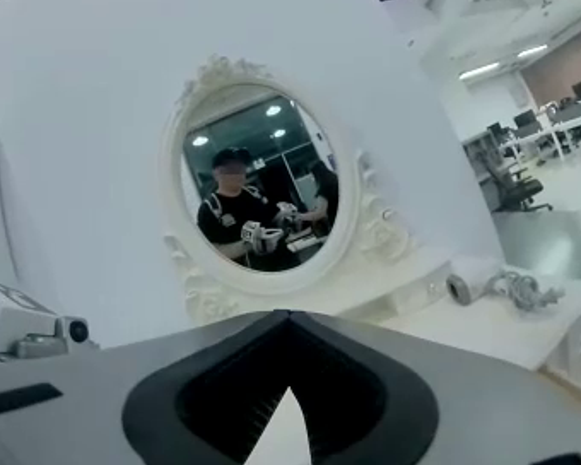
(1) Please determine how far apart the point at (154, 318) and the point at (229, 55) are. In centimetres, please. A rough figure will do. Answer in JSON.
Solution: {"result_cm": 84}
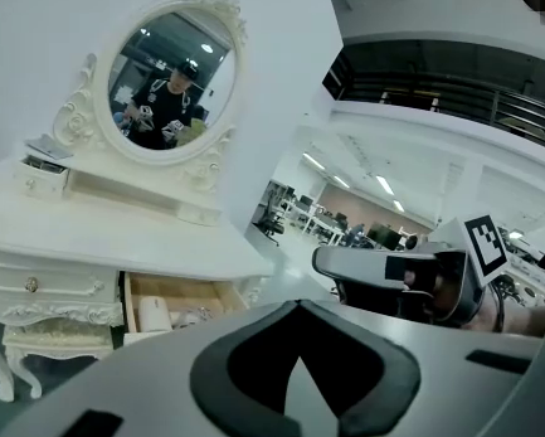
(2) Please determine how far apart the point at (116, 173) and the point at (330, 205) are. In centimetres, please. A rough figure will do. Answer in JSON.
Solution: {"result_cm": 536}
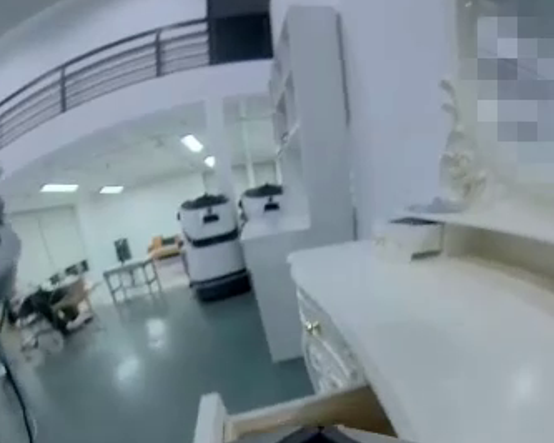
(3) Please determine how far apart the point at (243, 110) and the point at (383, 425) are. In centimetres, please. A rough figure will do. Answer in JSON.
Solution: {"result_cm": 415}
